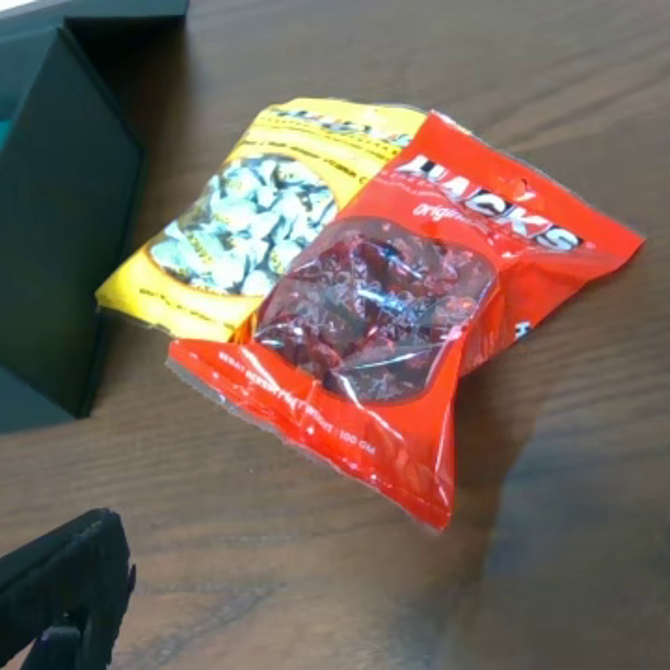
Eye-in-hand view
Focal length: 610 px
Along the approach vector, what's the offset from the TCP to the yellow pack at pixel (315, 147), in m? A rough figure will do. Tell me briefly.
Estimated 0.22m.
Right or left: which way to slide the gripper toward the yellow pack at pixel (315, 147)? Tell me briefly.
That's left.
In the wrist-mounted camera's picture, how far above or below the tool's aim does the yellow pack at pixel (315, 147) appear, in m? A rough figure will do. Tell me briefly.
A correction of 0.03m up.
